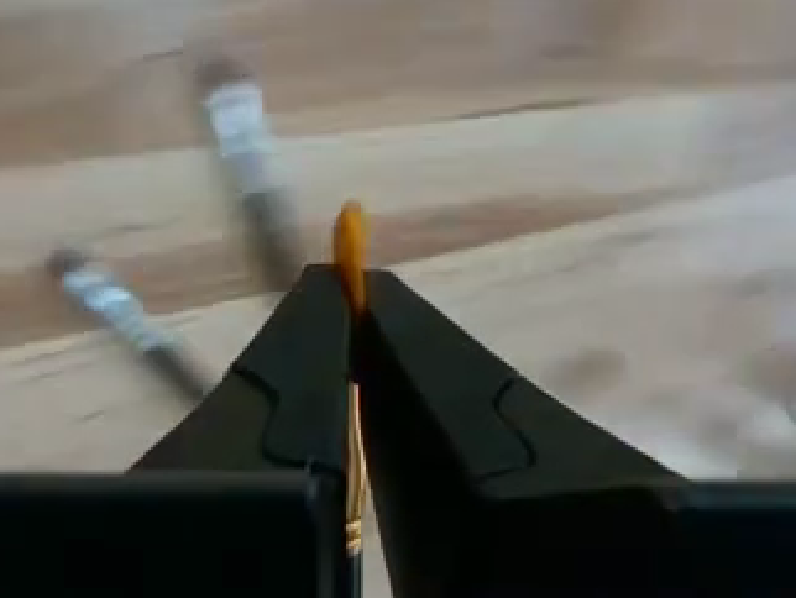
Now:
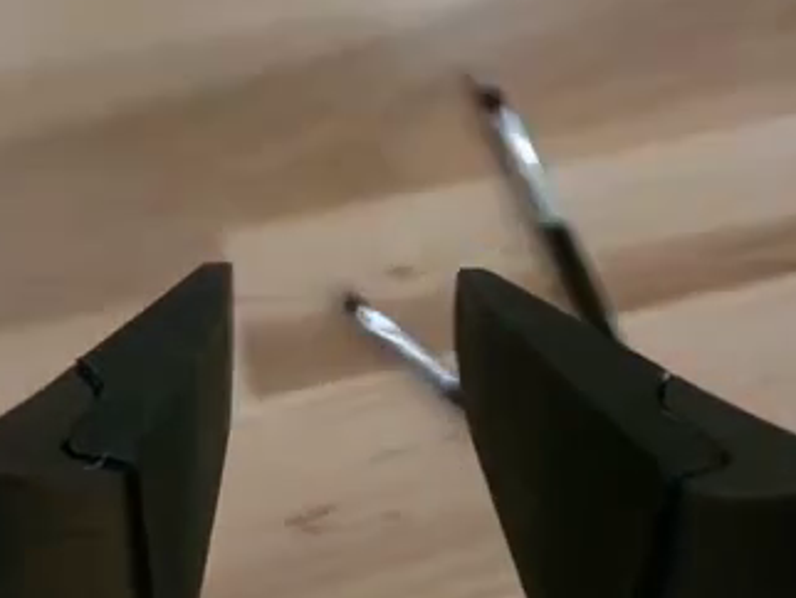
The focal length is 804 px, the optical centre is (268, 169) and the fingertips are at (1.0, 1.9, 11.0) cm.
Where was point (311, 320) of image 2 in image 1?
[28, 275]
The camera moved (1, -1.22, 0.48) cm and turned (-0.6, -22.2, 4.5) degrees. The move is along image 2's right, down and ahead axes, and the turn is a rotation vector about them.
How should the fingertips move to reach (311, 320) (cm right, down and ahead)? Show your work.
Match in image 1: (28, 275)
Lens distortion: small
With the camera's turn undone = (28, 275) rotated by (0.6, 22.2, -4.5) degrees = (355, 268)
Shift in y = 268 - 320 = -52 px
Pixels from centre = 268 - 169 = 99 px
Depth = (focal length * move down - pixels from centre * move ahead) / shift = (804 * (-1.22) - 99 * 0.48) / (-52) = (-980.88 - 47.52) / (-52) = -1028.4 / (-52) = 19.8 cm
Right of the camera = (x - centre x) * depth / focal length = (311 - 268) * 19.8 / 804 = 1.1 cm
Down from the camera = (y - centre y) * depth / focal length = (320 - 169) * 19.8 / 804 = 3.7 cm
Offset = (right, down, depth) - fingertips = (1.1, 3.7, 19.8) - (1.0, 1.9, 11.0) = (0.1, 1.8, 8.8) cm
Between the fingers? no
